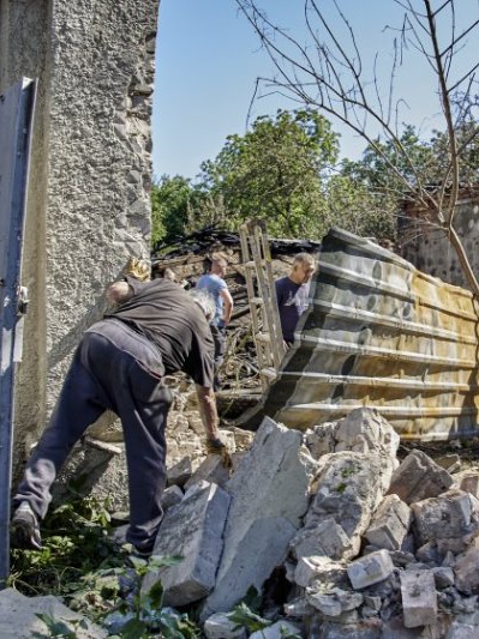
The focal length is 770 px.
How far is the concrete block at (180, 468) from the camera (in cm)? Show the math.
Endpoints: (166, 485), (199, 461)
Physical size ≈ 25.1 cm
Apparent size = √((199 - 166)² + (485 - 461)²) = 41 px
Distance from the camera = focal length × physical size / apparent size = 770 × 25.1 / 41 = 471.4 cm
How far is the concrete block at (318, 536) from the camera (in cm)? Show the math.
Endpoints: (290, 545), (352, 544)
Physical size ≈ 29.4 cm
Apparent size = √((352 - 290)² + (545 - 544)²) = 62 px
Distance from the camera = focal length × physical size / apparent size = 770 × 29.4 / 62 = 365.1 cm
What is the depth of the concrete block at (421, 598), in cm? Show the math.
Endpoints: (417, 568), (421, 627)
Physical size ≈ 25.0 cm
Apparent size = √((421 - 417)² + (627 - 568)²) = 59 px
Distance from the camera = focal length × physical size / apparent size = 770 × 25.0 / 59 = 326.3 cm
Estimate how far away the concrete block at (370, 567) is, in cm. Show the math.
Endpoints: (348, 578), (392, 560)
Physical size ≈ 21.4 cm
Apparent size = √((392 - 348)² + (578 - 560)²) = 48 px
Distance from the camera = focal length × physical size / apparent size = 770 × 21.4 / 48 = 343.3 cm
